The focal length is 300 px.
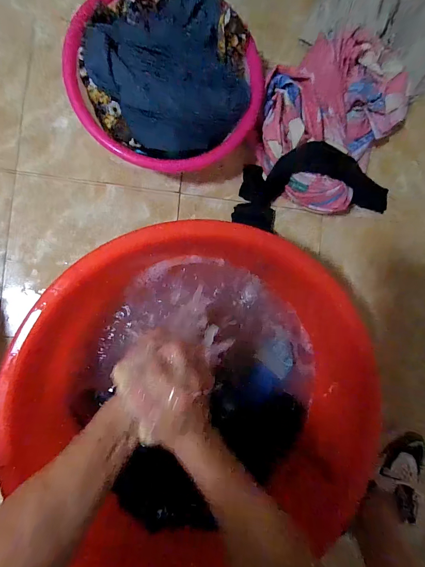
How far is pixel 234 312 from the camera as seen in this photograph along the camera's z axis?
1.833ft

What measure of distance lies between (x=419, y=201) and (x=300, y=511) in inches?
26.21

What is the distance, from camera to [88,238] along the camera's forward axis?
1.841 feet

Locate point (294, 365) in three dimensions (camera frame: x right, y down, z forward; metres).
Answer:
(0.154, 0.154, 0.568)

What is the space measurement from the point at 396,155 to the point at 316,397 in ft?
1.838

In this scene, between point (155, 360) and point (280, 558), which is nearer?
point (155, 360)

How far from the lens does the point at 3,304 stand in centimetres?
53.8

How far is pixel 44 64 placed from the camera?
55.6 centimetres

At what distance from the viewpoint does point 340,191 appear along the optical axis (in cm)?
53.6

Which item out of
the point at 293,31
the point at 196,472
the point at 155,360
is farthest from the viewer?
the point at 293,31

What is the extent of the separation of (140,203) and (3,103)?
298 mm

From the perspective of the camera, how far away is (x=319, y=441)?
21.04 inches

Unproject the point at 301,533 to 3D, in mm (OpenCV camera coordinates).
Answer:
(142, 399, 483)

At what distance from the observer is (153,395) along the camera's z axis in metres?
0.319

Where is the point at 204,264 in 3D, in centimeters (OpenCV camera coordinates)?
(-1.4, -3.4, 54.2)

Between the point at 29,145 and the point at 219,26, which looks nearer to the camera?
the point at 219,26

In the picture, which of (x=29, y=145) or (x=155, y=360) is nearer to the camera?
(x=155, y=360)

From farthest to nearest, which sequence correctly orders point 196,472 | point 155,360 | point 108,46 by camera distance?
point 196,472, point 108,46, point 155,360

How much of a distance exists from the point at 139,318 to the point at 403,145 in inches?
26.70

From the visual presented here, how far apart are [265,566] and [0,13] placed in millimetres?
1036

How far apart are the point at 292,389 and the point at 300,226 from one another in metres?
0.324

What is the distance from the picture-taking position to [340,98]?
0.578 metres

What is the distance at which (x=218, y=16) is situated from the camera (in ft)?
1.556
